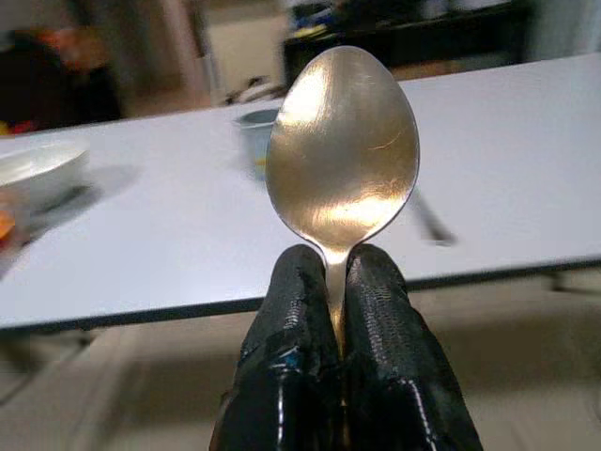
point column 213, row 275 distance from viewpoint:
34.9 centimetres
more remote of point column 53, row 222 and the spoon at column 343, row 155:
point column 53, row 222
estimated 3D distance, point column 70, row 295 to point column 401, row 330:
37.3 centimetres
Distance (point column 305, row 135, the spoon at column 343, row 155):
1.4 centimetres
